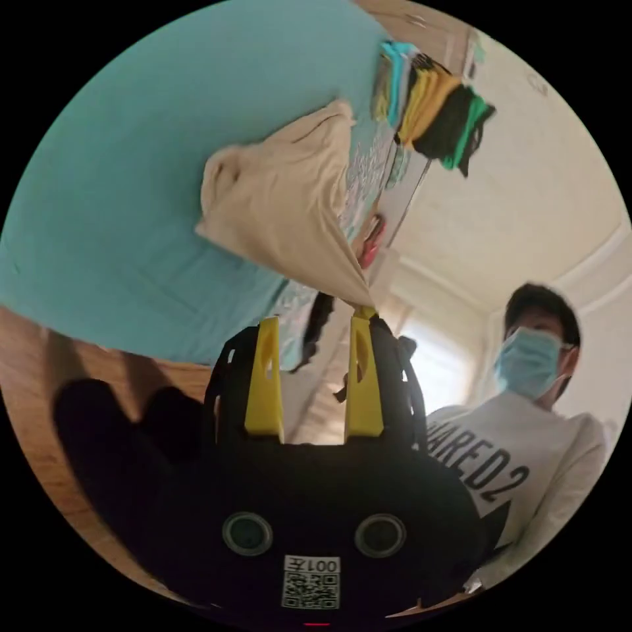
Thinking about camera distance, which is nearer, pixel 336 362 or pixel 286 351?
pixel 286 351

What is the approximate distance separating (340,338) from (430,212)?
1.504 meters

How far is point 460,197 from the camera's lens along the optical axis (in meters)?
1.058

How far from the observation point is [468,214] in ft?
3.752

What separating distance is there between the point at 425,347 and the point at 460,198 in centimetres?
153.1

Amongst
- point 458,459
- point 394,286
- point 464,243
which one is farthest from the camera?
point 394,286

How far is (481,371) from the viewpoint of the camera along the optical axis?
5.900ft

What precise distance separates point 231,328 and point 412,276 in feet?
7.386

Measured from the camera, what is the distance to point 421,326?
1903mm

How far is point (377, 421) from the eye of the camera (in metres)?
0.064

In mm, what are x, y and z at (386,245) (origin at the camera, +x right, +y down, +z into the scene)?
(800, -895, 2015)

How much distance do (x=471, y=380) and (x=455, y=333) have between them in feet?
2.146

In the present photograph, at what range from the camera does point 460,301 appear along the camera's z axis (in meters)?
1.997

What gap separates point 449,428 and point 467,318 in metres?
2.449

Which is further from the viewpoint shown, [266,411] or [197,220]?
[197,220]

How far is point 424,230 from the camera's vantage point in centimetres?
157.3

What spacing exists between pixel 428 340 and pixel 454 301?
0.681 meters

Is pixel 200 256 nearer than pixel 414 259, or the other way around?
pixel 200 256

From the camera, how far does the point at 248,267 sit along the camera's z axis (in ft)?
0.621

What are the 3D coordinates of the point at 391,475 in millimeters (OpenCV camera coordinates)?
(22, 47, 42)

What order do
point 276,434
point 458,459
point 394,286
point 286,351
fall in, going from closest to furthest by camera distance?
point 276,434 → point 458,459 → point 286,351 → point 394,286

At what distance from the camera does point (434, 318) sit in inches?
76.09

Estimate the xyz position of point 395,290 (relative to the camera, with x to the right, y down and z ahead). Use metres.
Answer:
(0.860, -0.347, 1.965)
